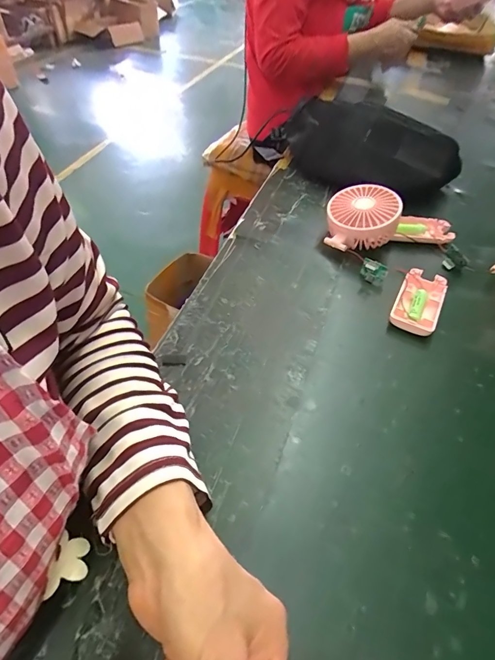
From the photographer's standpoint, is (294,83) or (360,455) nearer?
(360,455)

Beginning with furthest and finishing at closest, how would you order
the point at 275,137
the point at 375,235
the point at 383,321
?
the point at 275,137 → the point at 375,235 → the point at 383,321

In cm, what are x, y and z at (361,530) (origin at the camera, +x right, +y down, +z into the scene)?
(8.3, 14.6, 28.4)

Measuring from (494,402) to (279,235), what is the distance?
0.303m

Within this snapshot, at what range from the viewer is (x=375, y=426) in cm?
33.9

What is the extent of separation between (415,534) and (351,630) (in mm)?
80

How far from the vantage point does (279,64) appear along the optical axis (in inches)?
30.64

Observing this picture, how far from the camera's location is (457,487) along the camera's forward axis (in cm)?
31.0

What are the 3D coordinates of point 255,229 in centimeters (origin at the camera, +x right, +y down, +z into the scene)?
(1.0, -13.2, 51.2)

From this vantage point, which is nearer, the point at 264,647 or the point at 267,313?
the point at 264,647

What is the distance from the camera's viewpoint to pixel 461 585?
0.864 ft

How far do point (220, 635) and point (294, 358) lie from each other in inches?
9.42

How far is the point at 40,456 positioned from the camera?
0.185m

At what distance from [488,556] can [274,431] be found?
17.6cm

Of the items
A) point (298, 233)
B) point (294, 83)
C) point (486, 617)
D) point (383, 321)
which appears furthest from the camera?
point (294, 83)

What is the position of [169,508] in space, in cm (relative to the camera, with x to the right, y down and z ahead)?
(-4.3, 9.8, 21.3)

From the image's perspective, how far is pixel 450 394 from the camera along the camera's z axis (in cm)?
36.0

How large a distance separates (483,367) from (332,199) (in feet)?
0.867

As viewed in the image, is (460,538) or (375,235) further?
(375,235)

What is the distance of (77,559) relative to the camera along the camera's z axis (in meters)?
0.238

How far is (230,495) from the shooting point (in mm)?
297

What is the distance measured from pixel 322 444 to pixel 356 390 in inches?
2.59

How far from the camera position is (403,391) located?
14.25 inches
